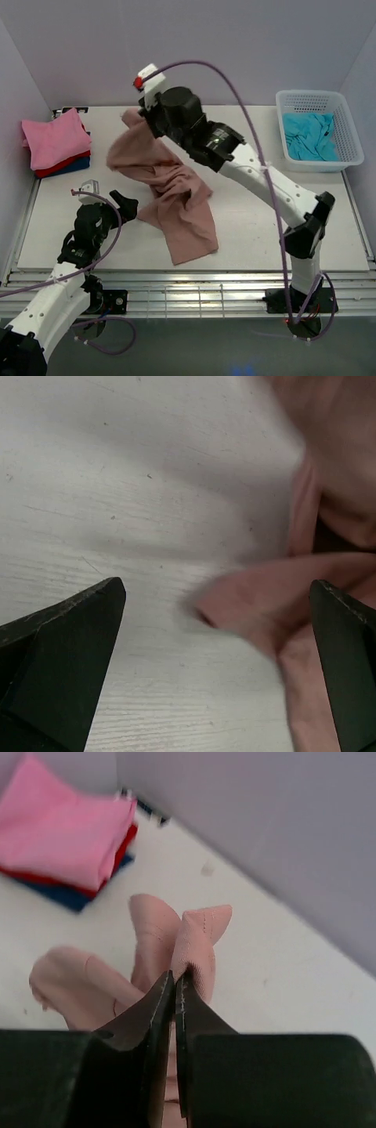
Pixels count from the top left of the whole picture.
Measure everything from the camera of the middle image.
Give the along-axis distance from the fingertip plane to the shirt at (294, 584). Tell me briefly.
About 6 centimetres.

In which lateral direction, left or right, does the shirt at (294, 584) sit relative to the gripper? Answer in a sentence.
The answer is right.

